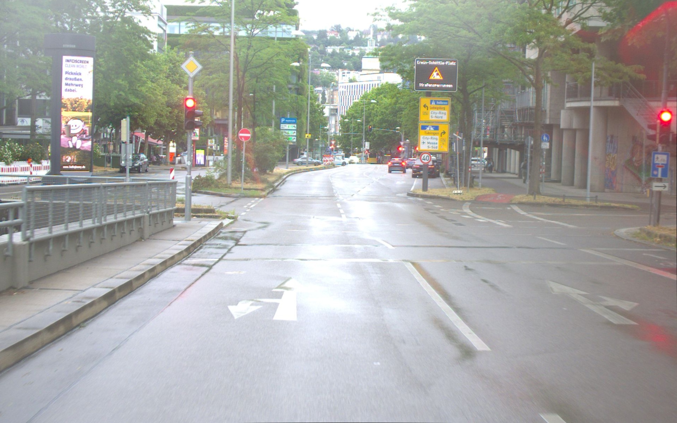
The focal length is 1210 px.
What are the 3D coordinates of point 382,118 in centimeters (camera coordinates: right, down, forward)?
(228, -435, 5973)

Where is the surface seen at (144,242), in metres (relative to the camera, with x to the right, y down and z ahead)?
(-3.54, 0.65, 22.26)

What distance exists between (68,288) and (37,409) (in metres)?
6.17

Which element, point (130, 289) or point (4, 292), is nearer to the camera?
point (4, 292)

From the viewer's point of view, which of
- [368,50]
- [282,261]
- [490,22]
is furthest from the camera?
[368,50]

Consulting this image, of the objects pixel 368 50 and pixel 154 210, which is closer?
pixel 154 210

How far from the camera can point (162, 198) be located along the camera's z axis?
24.3 m

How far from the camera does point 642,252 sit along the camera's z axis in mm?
23779

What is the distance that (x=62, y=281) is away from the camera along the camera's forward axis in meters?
14.4

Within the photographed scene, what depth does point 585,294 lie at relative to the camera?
15.6 metres

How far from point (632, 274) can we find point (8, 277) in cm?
989

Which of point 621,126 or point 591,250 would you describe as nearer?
point 591,250

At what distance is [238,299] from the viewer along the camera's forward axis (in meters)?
14.5

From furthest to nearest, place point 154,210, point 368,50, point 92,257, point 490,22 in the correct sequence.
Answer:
point 368,50
point 490,22
point 154,210
point 92,257

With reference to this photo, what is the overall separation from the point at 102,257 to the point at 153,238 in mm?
5006

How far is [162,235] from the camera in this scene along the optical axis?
2406 cm

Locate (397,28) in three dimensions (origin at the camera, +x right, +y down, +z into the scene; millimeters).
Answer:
(3271, -9439, 64229)

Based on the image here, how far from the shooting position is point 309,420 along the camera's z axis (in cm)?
753

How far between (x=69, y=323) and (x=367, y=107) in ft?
160

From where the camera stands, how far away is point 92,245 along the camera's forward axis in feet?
57.4

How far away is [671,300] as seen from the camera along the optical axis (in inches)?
586

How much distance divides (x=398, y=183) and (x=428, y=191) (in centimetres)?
251

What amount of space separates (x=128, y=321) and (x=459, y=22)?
4041cm
